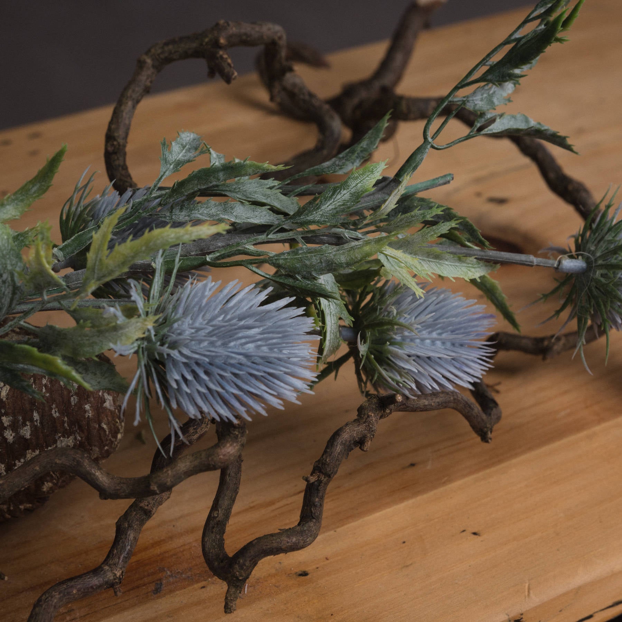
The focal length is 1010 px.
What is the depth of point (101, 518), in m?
0.388
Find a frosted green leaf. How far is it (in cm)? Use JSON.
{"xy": [132, 249], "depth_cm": 28.8}
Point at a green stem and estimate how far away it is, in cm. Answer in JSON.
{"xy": [62, 307], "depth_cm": 31.4}
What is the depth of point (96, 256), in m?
0.290
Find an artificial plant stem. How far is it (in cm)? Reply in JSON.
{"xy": [442, 104], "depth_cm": 35.4}
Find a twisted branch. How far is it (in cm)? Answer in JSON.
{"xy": [319, 482], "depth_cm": 33.6}
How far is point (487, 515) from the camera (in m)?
0.393
